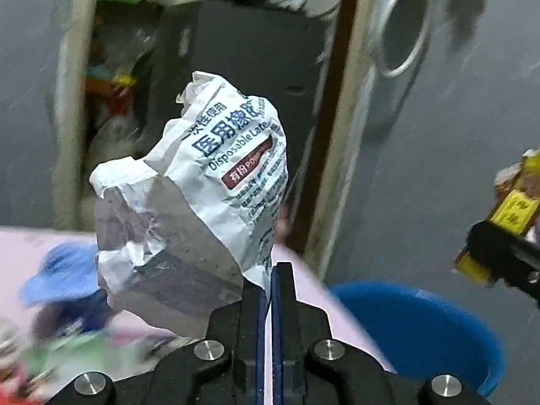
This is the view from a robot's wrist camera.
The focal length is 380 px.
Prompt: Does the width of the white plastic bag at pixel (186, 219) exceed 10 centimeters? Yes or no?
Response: no

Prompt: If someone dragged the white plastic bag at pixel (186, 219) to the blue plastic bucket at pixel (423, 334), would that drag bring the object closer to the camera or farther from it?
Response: farther

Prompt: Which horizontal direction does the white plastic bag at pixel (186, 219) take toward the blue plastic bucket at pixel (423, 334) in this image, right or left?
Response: right

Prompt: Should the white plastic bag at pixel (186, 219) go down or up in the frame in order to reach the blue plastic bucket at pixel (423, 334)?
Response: down

